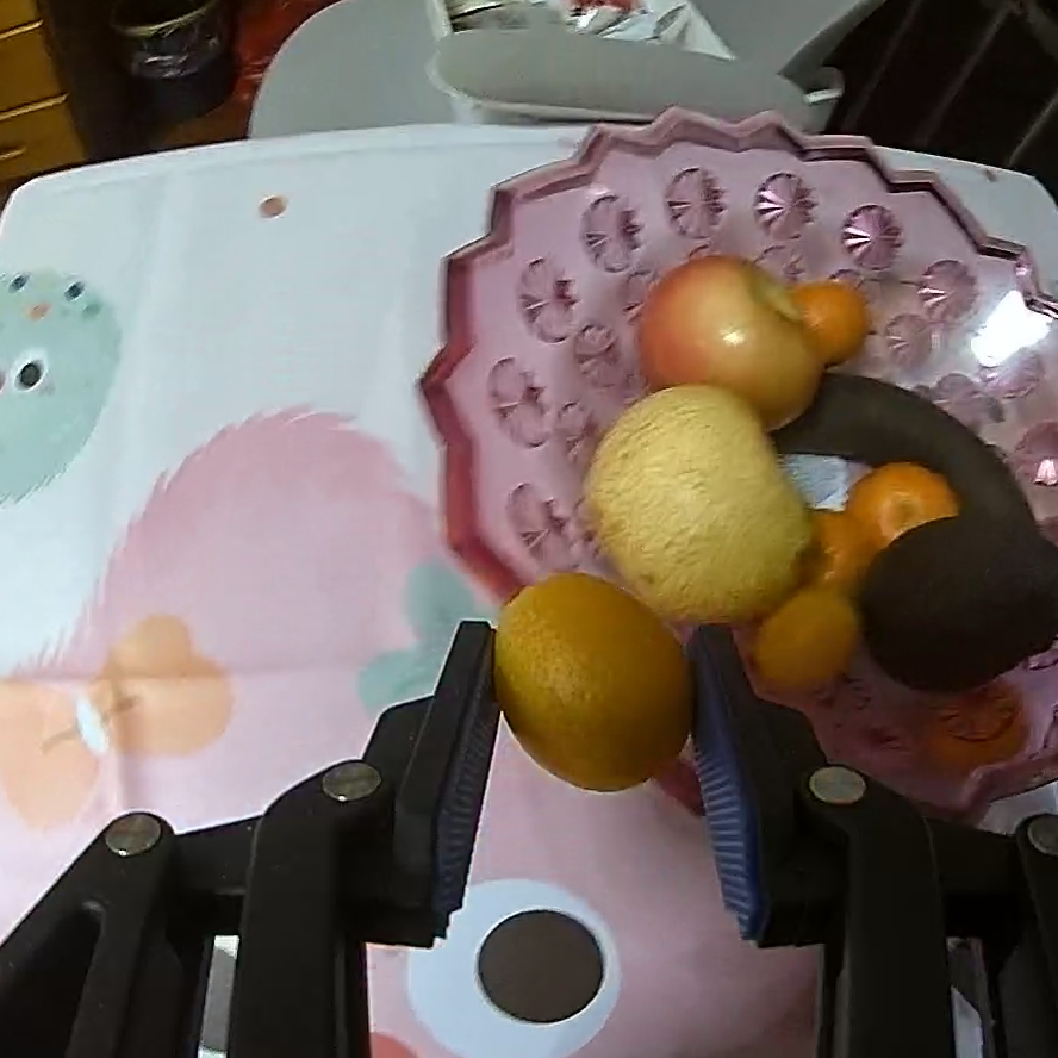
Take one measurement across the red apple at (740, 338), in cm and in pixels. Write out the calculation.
Physical span ~ 6.4 cm
Endpoints: (644, 304), (822, 368)
Span in the image = sqrt((822 - 644)**2 + (368 - 304)**2) = 189 px
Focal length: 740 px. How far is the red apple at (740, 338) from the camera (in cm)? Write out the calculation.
Depth = focal length * physical span / span in the image = 740 * 6.4 / 189 = 25.1 cm
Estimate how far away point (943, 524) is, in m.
0.205
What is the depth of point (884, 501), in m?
0.249
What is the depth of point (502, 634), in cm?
11.4
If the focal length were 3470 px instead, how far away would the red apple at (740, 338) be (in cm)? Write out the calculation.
Depth = focal length * physical span / span in the image = 3470 * 6.4 / 189 = 117.5 cm
